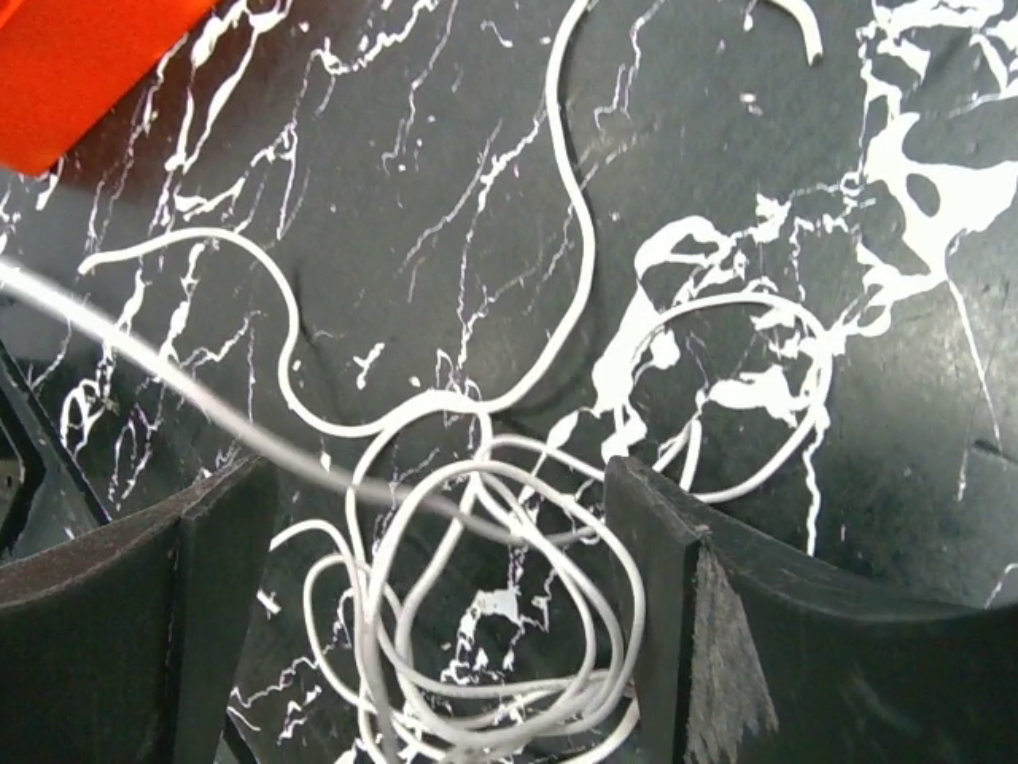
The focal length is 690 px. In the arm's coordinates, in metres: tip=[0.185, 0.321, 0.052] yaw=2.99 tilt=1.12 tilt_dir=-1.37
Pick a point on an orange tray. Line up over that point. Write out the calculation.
Orange tray: pixel (5, 72)
Spot straight below the gripper: (522, 472)
Offset right in the picture: about -0.210 m
Offset up in the picture: about 0.162 m
Picture right, in the arm's axes = (cos(yaw), sin(yaw)) = (cos(2.99), sin(2.99)) = (-0.989, 0.151)
Picture up, in the arm's axes = (-sin(yaw), cos(yaw)) = (-0.151, -0.989)
Move = offset right * picture right + offset up * picture up = -0.210 * (-0.989, 0.151) + 0.162 * (-0.151, -0.989) = (0.183, -0.192) m
Target = tip + move = (0.185, 0.321) + (0.183, -0.192) = (0.368, 0.129) m
Distance to move = sqrt(0.183^2 + (-0.192)^2) = 0.265 m
Lined up already (within 0.02 m)? 0.265 >= 0.02, so no
